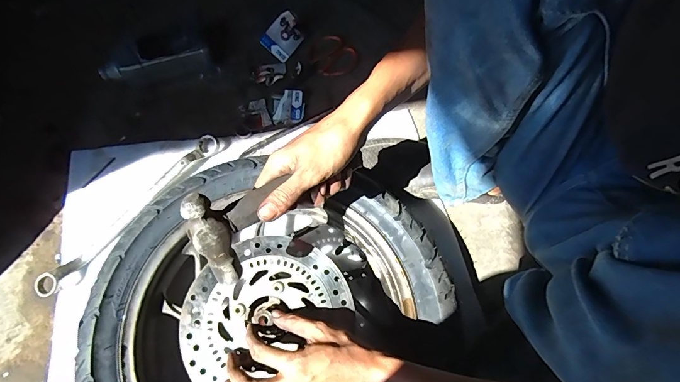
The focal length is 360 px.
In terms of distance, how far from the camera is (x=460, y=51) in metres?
0.287

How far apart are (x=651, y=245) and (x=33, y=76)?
4.068 ft

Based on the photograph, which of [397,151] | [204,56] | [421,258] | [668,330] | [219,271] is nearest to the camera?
[668,330]

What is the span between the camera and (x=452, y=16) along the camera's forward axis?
10.39 inches

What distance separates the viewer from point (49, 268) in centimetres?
55.1

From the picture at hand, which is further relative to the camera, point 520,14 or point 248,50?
point 248,50

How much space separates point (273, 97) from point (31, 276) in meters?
0.511

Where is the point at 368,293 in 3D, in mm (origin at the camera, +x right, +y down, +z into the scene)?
(43, 159, 550)

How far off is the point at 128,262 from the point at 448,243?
19.28 inches

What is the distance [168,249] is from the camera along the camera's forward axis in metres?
0.490

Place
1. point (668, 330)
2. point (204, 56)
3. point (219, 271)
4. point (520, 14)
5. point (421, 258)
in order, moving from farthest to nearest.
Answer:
point (204, 56)
point (421, 258)
point (219, 271)
point (520, 14)
point (668, 330)

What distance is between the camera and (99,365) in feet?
1.363

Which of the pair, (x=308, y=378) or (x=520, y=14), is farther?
(x=308, y=378)

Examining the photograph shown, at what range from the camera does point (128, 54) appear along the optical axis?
2.225ft

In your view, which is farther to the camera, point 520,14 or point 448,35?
point 448,35

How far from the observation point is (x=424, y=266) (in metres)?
0.486

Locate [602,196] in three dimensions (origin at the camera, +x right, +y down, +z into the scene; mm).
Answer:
(254, 6, 361)

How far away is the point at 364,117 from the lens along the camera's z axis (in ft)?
1.182

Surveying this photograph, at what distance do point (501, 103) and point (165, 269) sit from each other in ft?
1.525

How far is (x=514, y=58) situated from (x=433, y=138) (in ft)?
0.508

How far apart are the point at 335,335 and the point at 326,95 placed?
18.59 inches

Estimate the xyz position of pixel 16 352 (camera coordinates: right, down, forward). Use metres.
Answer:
(-0.474, 0.238, 0.492)

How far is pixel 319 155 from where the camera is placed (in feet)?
1.150
